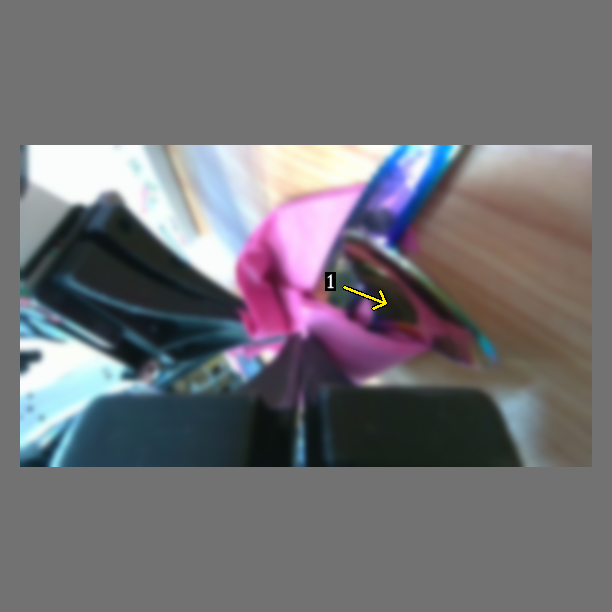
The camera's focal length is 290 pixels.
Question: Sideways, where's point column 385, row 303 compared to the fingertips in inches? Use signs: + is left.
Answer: -1.0

